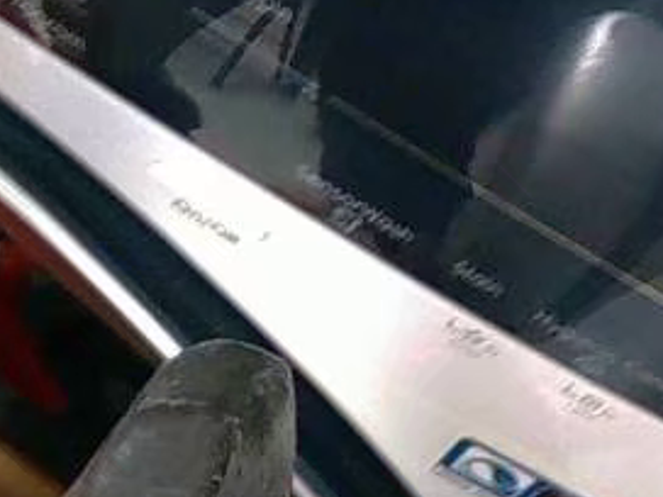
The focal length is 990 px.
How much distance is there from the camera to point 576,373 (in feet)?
0.644

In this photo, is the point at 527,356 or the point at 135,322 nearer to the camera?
the point at 527,356

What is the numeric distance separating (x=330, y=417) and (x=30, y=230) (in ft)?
0.300

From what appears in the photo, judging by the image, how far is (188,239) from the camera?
236 mm

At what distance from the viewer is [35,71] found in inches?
8.73

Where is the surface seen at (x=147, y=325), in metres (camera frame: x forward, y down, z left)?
(0.246, 0.020, 0.046)

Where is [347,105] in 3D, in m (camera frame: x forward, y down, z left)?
(0.176, -0.025, -0.003)

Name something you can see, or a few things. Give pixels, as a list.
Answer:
- glossy black control panel (574, 88)

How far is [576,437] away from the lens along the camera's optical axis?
0.697 ft

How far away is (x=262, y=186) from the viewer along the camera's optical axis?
8.04 inches

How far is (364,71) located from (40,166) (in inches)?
4.43

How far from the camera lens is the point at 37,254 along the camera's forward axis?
258mm

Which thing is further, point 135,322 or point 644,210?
point 135,322

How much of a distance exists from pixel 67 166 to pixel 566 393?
135 millimetres

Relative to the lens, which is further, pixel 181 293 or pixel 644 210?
pixel 181 293

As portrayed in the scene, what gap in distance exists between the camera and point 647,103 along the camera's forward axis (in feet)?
0.481

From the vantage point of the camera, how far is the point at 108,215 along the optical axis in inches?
9.71

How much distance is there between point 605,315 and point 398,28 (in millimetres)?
68
